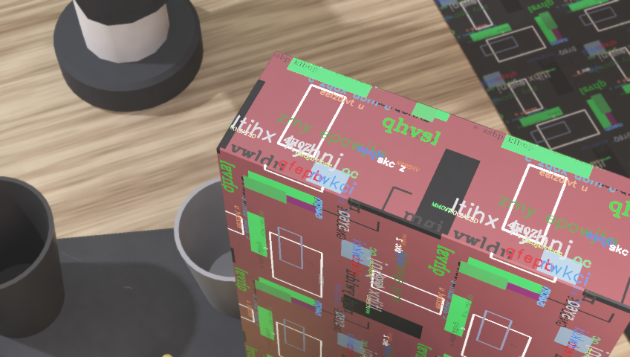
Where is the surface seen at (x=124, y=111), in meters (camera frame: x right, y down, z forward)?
(-0.149, -0.053, 0.833)

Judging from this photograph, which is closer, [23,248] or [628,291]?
[628,291]

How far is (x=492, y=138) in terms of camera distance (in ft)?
1.49

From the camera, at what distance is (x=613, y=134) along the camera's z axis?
158.3 cm

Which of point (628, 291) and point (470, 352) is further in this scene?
point (470, 352)

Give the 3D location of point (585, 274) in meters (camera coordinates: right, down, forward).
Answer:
(0.107, 0.038, 0.420)

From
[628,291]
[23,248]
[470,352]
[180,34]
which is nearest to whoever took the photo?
[628,291]

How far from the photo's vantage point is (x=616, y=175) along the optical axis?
445 mm

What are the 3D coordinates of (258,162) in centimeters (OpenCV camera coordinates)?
(-2.4, -0.7, 44.9)

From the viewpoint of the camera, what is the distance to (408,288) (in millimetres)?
481

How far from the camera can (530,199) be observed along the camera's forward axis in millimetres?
439

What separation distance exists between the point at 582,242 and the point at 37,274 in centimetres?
36.9

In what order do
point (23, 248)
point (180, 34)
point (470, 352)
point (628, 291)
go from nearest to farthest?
1. point (628, 291)
2. point (470, 352)
3. point (23, 248)
4. point (180, 34)

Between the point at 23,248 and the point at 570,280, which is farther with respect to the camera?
the point at 23,248

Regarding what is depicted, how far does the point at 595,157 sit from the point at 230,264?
0.93 meters

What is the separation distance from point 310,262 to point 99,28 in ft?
1.18

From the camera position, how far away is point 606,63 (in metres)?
1.65

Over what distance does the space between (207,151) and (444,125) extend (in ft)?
1.27

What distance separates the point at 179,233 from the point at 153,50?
194mm

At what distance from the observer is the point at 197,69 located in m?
0.85

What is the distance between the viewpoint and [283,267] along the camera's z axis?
1.707ft

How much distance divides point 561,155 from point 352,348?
0.17 meters

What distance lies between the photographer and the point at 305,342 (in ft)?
1.93
